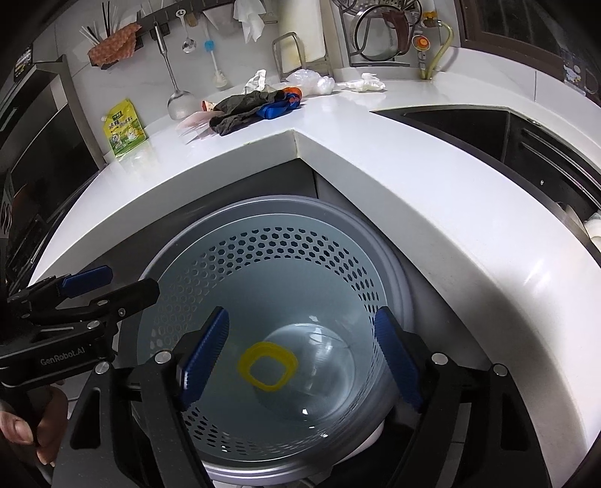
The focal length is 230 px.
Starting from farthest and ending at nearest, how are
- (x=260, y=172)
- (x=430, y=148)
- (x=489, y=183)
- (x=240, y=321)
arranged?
1. (x=240, y=321)
2. (x=260, y=172)
3. (x=430, y=148)
4. (x=489, y=183)

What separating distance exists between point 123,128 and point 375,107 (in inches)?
29.58

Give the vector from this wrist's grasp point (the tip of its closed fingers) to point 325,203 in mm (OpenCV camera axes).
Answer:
(22, -87, 88)

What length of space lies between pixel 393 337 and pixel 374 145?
0.459 ft

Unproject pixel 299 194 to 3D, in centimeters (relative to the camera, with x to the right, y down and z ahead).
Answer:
(-0.2, -8.1, 29.4)

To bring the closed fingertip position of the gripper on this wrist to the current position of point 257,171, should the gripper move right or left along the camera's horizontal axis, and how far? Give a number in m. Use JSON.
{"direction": "left", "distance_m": 0.049}

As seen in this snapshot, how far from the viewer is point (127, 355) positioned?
0.528 feet

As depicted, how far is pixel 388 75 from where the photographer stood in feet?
1.533

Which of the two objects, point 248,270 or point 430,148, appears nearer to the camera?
point 430,148

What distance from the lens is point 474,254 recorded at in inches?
3.11

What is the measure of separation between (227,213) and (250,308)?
0.513ft

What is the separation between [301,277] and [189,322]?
0.164m

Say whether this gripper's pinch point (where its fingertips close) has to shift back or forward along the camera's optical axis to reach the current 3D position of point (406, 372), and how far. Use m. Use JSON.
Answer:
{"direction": "back", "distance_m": 0.056}

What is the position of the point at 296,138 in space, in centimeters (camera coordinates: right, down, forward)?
(-0.6, -12.5, 22.3)

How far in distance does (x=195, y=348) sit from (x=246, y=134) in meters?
0.237

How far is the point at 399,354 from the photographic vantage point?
0.271 ft

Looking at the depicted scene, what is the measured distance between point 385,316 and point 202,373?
0.086m

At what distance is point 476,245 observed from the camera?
0.082 meters

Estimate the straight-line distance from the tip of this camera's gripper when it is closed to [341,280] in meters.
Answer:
0.146

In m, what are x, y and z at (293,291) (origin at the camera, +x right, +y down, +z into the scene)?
(-0.012, 0.050, 0.331)

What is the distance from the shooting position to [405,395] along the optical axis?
0.227 feet

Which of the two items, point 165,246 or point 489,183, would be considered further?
point 165,246

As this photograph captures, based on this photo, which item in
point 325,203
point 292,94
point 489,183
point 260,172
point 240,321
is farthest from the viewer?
point 240,321

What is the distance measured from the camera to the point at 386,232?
142mm

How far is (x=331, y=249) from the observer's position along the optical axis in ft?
0.815

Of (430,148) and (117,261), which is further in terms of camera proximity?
(117,261)

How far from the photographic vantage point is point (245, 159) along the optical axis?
0.222 m
